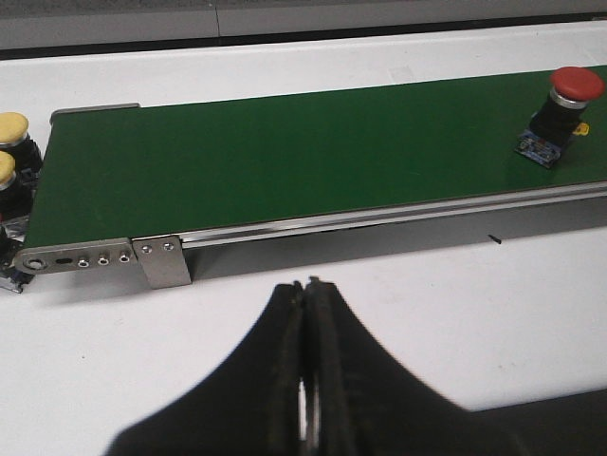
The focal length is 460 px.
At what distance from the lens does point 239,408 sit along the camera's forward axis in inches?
2.61

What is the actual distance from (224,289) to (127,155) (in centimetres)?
14.0

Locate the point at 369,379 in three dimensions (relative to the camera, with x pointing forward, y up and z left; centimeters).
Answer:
(7.5, -2.8, -1.0)

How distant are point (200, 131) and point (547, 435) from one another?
1.180 ft

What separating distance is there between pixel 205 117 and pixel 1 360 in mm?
252

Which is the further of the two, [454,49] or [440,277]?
[454,49]

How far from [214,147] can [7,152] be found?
0.604 ft

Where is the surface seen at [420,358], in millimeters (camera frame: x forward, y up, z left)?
(362, -117, -90)

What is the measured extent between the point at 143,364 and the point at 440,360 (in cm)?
22.7

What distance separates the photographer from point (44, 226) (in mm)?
346

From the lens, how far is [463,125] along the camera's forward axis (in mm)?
428

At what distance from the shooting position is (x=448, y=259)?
41.8cm

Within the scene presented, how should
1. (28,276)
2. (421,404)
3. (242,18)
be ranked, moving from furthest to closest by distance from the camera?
(242,18)
(28,276)
(421,404)

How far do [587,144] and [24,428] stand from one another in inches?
19.64

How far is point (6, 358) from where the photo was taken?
35.4 centimetres

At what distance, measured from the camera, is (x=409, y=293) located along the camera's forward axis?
39.7 centimetres

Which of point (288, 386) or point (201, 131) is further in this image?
point (201, 131)

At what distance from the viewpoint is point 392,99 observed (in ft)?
1.479

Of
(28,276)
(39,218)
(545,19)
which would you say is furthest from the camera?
(545,19)

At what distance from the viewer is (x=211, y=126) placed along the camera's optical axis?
422 mm

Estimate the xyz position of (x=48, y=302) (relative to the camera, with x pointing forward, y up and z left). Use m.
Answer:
(0.383, -0.078, 0.209)

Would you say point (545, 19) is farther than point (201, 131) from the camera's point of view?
Yes

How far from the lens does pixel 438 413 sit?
0.065 metres
